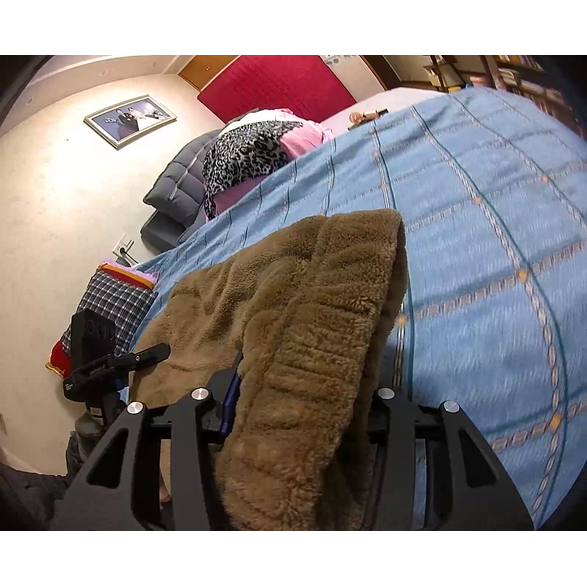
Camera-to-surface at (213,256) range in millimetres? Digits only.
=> 669
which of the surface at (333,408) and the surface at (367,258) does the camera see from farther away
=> surface at (367,258)
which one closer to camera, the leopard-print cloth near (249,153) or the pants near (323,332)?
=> pants
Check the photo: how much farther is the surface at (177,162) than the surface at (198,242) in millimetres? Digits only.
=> 648
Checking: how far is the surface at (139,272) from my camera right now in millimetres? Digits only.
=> 992
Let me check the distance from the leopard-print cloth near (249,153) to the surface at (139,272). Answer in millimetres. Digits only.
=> 828
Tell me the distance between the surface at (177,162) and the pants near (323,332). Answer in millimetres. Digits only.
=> 1994
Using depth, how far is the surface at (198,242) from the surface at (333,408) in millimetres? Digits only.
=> 855
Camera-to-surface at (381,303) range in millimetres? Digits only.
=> 76
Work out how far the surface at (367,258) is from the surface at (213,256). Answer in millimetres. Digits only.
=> 653
